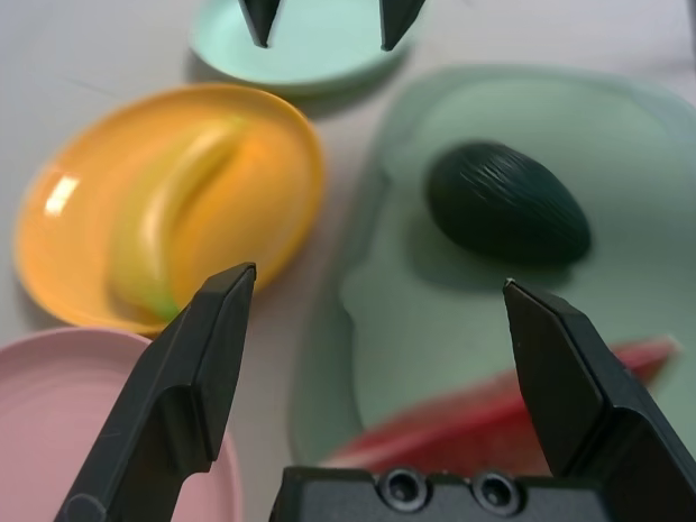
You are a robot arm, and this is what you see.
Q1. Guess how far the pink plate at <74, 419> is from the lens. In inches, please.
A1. I'd estimate 9.1 in.

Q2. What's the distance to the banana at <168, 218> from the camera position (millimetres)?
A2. 275 mm, roughly.

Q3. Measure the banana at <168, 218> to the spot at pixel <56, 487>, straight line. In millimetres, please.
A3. Best guess: 154 mm.

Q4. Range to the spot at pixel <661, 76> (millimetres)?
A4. Looks like 305 mm.

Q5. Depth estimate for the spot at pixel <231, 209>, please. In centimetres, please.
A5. Estimated at 29.4 cm.

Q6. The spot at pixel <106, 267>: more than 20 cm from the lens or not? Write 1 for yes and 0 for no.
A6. 1

